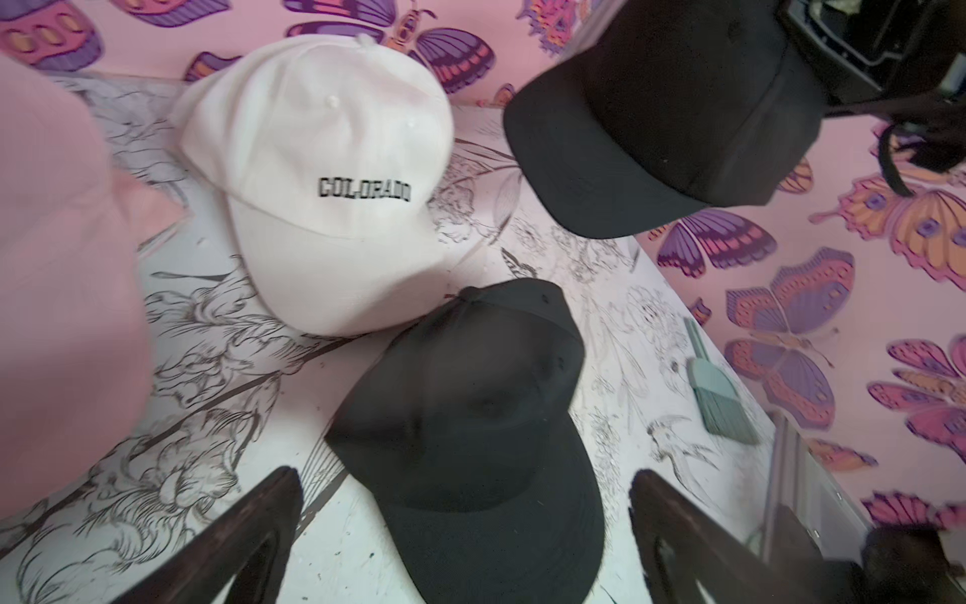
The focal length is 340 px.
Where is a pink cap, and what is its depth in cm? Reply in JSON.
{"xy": [75, 345], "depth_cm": 16.6}
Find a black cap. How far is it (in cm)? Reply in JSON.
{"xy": [454, 435], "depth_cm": 19.2}
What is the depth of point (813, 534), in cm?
48.2
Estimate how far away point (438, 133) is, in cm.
29.4
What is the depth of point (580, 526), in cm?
25.7
